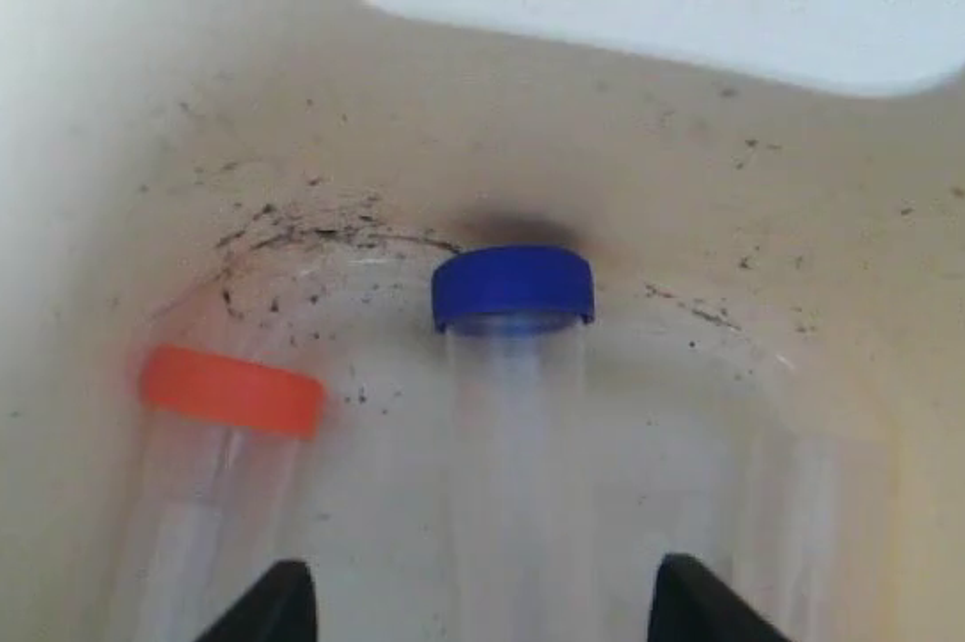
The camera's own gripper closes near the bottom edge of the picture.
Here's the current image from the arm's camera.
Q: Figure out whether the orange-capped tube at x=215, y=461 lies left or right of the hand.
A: left
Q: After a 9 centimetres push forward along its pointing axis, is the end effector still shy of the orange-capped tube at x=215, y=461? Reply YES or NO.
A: NO
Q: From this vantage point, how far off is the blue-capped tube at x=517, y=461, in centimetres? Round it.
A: 19
